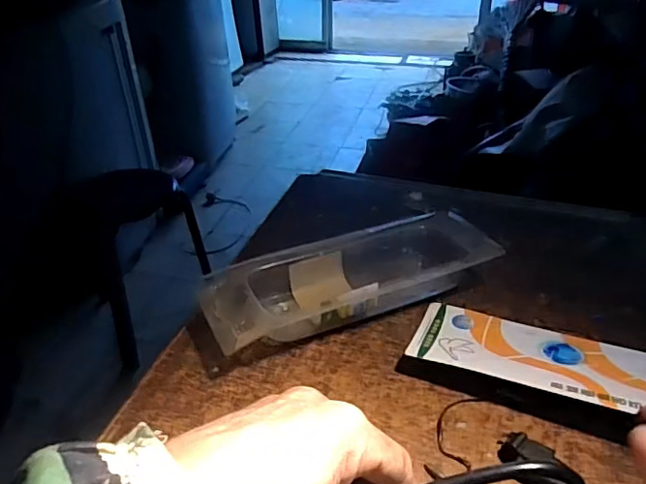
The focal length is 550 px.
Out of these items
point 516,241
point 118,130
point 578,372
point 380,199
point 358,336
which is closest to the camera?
point 578,372

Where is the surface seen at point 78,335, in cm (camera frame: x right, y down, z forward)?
(-71.7, 27.5, 162.5)

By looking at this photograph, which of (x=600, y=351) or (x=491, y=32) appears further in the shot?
(x=491, y=32)

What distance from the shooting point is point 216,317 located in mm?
410

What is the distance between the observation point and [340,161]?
8.777 feet

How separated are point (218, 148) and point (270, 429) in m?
2.513

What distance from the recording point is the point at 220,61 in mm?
2588

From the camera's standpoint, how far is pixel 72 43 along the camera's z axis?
1610 mm

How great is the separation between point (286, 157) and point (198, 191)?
606 mm

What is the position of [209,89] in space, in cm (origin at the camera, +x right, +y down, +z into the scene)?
(-51.6, -69.4, 252.0)

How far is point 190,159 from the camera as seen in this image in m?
2.356

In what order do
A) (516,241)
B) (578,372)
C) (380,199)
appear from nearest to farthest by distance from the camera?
(578,372)
(516,241)
(380,199)

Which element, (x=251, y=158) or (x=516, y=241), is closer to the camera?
(x=516, y=241)

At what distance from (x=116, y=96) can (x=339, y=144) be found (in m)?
1.318

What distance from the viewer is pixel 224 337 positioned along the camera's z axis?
39.3 centimetres

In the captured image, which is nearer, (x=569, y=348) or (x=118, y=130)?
(x=569, y=348)

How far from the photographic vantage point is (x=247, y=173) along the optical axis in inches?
103.19

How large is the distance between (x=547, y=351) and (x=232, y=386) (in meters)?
0.233

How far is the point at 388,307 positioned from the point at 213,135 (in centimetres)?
226.9

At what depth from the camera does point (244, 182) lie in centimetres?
254.5

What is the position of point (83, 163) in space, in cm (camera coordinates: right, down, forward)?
(-76.3, -25.2, 176.5)

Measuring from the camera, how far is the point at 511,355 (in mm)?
409

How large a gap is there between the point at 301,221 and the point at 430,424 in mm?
269
